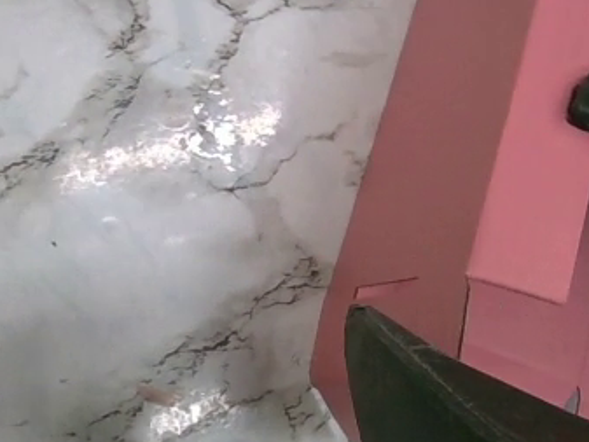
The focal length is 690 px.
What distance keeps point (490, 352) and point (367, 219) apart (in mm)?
73

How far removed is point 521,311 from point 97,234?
16.0cm

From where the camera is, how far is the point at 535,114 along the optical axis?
17.8 centimetres

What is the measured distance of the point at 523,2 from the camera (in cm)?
19.4

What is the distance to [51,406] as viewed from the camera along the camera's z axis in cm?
19.0

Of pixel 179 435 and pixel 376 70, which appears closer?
pixel 179 435

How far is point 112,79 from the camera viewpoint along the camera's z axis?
0.21 meters

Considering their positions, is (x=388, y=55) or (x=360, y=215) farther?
(x=388, y=55)

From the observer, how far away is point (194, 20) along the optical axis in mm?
226

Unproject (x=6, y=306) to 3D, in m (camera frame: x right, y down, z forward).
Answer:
(-0.083, 0.025, 0.187)

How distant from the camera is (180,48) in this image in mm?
223

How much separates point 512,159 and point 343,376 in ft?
0.26

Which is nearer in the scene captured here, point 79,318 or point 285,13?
point 79,318

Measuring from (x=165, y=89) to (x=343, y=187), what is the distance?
71 millimetres

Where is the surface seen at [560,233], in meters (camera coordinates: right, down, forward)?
(0.061, 0.003, 0.170)

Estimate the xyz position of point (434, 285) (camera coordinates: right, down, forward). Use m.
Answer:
(0.035, 0.016, 0.178)

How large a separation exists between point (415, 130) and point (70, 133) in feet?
0.35

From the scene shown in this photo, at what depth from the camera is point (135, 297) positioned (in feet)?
0.68

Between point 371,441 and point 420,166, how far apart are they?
10.0 cm

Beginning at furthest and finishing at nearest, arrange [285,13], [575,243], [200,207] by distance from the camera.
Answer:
[285,13] > [200,207] > [575,243]

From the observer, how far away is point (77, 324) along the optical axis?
0.20 metres

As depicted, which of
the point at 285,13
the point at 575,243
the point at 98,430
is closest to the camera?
the point at 575,243

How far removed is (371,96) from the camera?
0.26 metres
